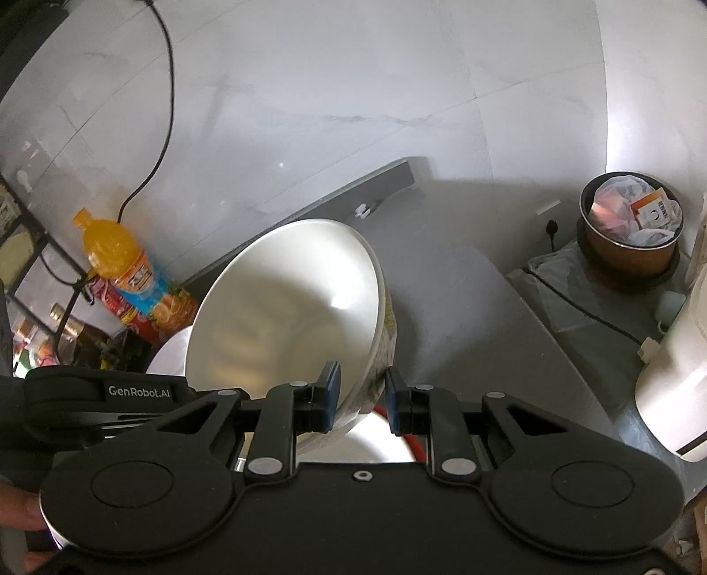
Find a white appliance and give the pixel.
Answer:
(676, 376)

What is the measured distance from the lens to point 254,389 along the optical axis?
20.2 cm

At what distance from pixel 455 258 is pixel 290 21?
39.9cm

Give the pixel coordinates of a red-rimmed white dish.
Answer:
[389, 438]

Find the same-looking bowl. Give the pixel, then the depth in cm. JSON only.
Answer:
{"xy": [283, 319], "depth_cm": 22.4}

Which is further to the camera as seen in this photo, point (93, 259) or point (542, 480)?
point (93, 259)

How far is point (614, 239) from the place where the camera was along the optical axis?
1.524 feet

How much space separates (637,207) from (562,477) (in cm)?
64.8

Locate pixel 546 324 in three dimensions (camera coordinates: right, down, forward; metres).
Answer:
(0.342, 0.061, 0.543)

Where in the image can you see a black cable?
(585, 311)

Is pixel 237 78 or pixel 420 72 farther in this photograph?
pixel 420 72

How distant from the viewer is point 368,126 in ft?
1.551

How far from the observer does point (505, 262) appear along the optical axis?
0.777m

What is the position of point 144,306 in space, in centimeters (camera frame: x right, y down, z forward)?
(-35.1, 2.4, 44.9)

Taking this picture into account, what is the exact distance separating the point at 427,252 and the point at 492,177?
29.9cm

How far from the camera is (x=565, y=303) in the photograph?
54.4 cm

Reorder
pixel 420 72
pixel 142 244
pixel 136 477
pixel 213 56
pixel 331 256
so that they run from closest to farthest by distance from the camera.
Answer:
pixel 136 477
pixel 331 256
pixel 213 56
pixel 420 72
pixel 142 244

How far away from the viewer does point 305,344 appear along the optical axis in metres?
0.220

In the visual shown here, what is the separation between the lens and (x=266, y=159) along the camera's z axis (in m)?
0.460

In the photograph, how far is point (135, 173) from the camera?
0.397 metres

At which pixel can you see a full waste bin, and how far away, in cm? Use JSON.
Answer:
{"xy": [632, 230], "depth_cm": 44.4}

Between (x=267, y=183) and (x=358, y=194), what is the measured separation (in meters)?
0.149
